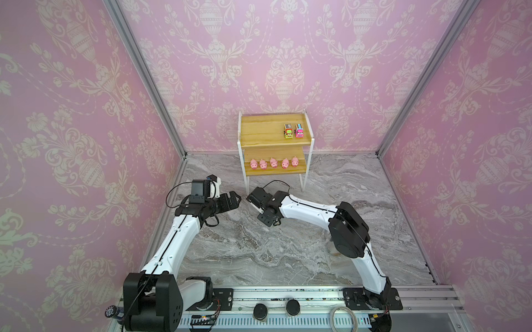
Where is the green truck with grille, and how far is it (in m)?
(288, 131), 0.810 m
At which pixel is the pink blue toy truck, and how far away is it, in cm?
(299, 132), 81.1 cm
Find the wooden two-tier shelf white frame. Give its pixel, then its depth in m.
(273, 143), 0.812 m
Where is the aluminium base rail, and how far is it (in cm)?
(202, 299), 64.0 cm
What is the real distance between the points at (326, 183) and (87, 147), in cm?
98.8
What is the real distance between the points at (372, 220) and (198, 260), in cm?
79.1
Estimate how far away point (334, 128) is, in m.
1.14
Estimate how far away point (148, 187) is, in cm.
93.6
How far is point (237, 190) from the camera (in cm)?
108.3
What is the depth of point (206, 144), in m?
1.23
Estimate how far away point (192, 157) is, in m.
1.23
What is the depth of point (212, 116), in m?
1.08
